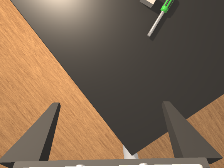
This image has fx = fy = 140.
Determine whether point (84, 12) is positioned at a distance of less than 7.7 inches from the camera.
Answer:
No.
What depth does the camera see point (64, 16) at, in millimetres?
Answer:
Depth: 349 millimetres.
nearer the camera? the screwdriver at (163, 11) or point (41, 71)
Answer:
It's the screwdriver at (163, 11).
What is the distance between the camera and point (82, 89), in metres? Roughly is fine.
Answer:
0.38 metres, roughly.
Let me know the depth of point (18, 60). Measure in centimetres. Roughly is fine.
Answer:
Depth: 102 centimetres.
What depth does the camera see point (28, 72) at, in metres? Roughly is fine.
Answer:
Around 1.03 metres.
